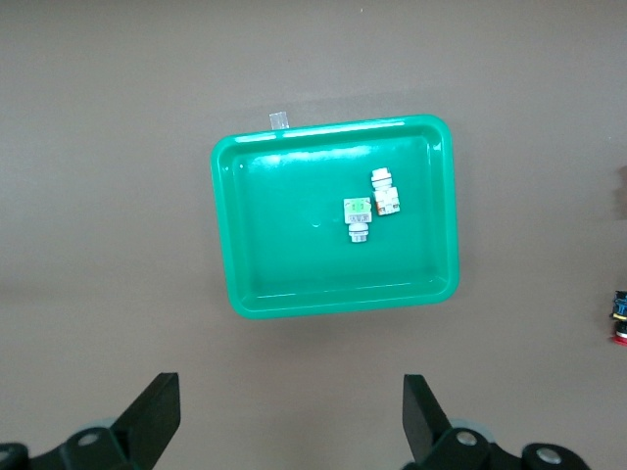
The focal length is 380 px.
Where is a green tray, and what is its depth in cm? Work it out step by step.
Location: (284, 181)
Edge pixels: (219, 229), (455, 206)
Size in the image = √((455 - 219)² + (229 - 206)²) = 237 px
Physical size ≈ 32.9 cm
Distance = focal length · physical size / size in the image = 380 · 32.9 / 237 = 52.8 cm
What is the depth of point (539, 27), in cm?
51.0
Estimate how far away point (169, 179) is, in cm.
55.9
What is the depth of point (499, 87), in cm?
52.5
